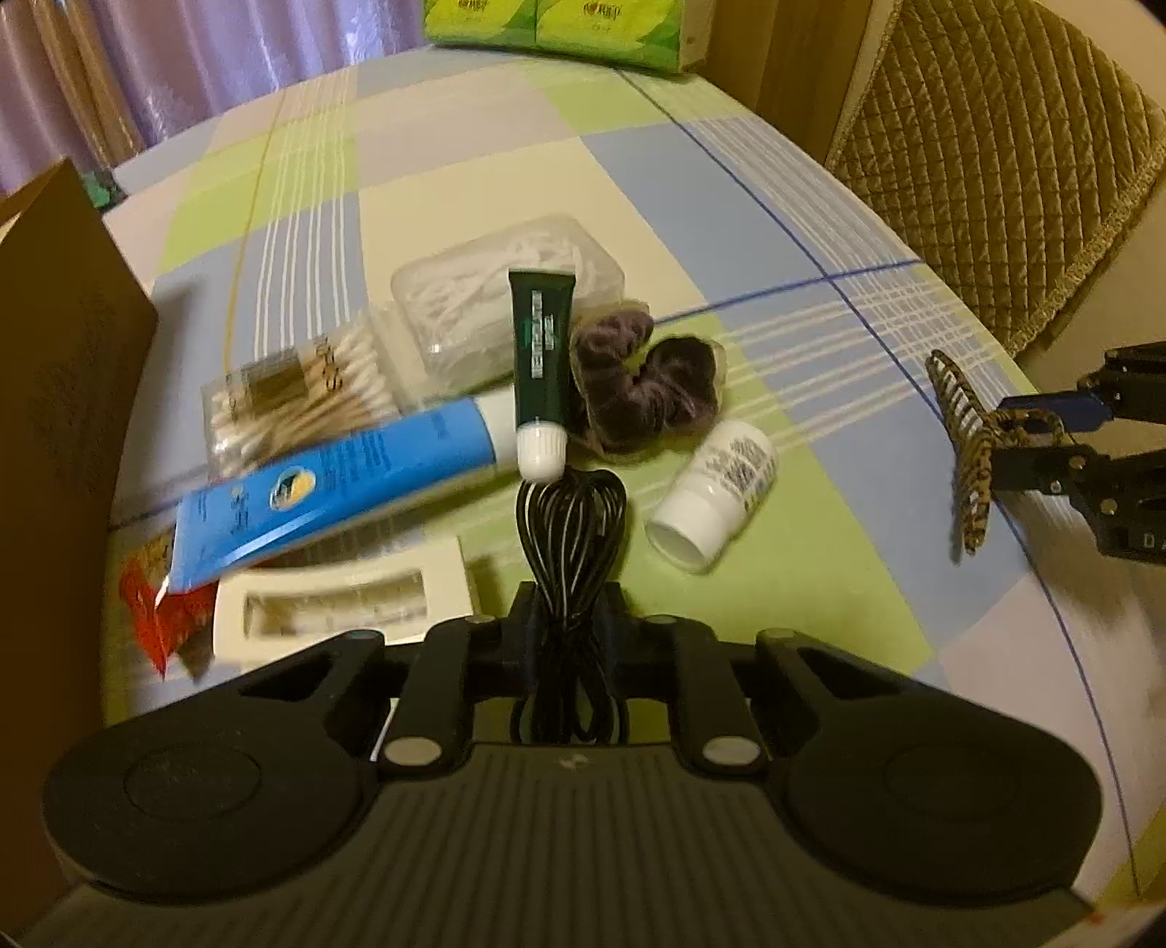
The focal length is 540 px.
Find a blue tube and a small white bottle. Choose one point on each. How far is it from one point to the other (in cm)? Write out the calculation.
Blue tube: pixel (253, 518), depth ≈ 14.9 cm
Small white bottle: pixel (730, 472), depth ≈ 15.8 cm
Offset across the image ≈ 14.9 cm
Depth offset = 15.8 − 14.9 = 0.9 cm
Straight-line distance = √(offset across the image² + depth offset²) = √(14.9² + 0.9²) = 14.9 cm
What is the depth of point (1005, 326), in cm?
51.0
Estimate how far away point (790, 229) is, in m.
0.261
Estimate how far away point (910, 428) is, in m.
0.197
